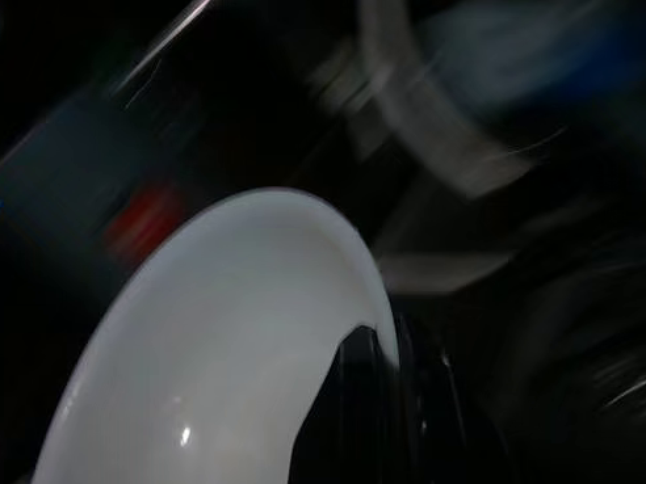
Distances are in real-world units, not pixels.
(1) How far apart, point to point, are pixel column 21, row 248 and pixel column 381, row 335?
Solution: About 30.0 cm
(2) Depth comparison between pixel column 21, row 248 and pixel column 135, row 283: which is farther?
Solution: Pixel column 21, row 248
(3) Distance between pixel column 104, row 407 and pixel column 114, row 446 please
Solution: About 1.3 cm
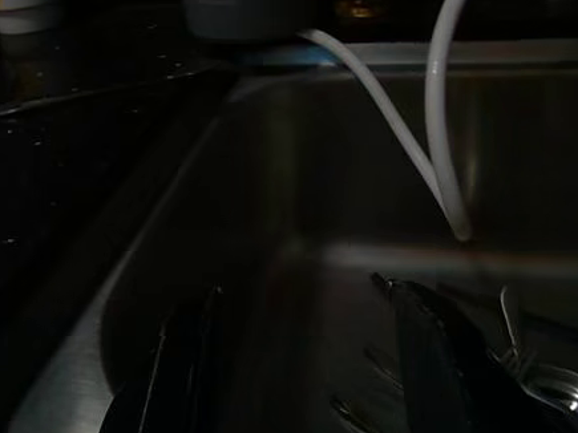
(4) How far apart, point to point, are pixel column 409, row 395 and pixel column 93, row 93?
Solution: About 30.7 cm
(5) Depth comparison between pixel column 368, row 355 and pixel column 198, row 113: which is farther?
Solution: Pixel column 368, row 355
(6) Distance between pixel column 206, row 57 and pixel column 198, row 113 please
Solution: About 5.9 cm
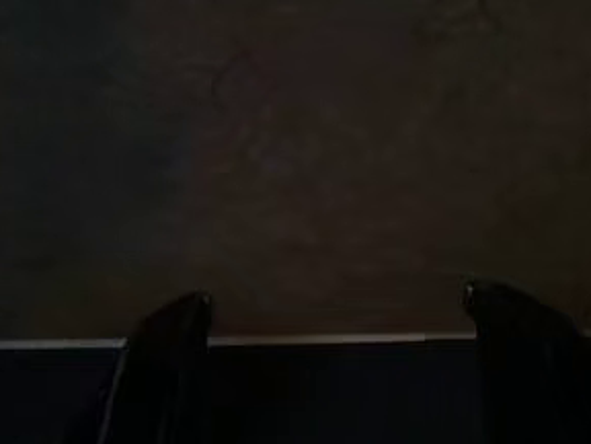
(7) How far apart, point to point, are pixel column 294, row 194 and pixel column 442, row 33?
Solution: About 15.6 cm
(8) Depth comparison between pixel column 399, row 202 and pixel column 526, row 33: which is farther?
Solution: Pixel column 399, row 202
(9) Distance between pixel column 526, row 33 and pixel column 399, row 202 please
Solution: About 15.7 cm
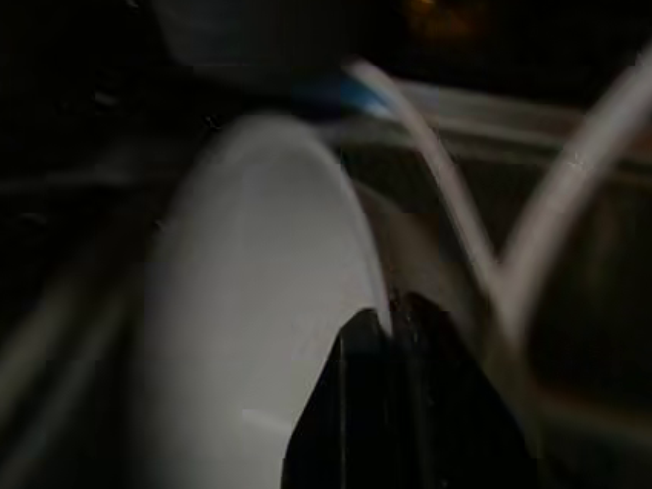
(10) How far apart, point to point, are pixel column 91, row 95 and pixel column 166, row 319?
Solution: About 11.5 cm
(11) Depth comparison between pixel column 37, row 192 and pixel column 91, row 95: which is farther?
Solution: Pixel column 91, row 95
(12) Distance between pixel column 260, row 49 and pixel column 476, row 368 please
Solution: About 20.6 cm
